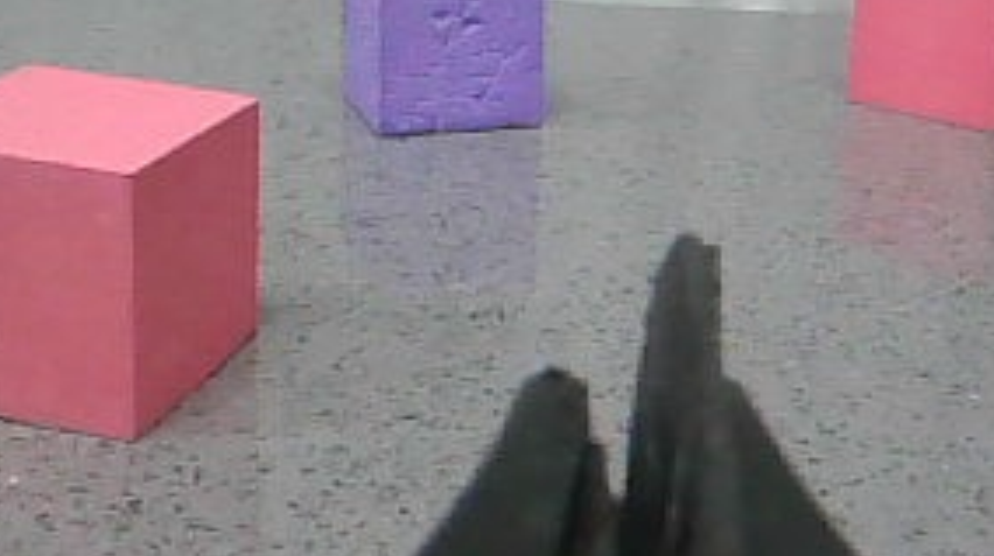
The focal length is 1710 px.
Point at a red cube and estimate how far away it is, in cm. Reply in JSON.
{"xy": [68, 218], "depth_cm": 35.2}
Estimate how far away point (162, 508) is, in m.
0.339
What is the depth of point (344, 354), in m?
0.410
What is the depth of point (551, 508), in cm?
10.3
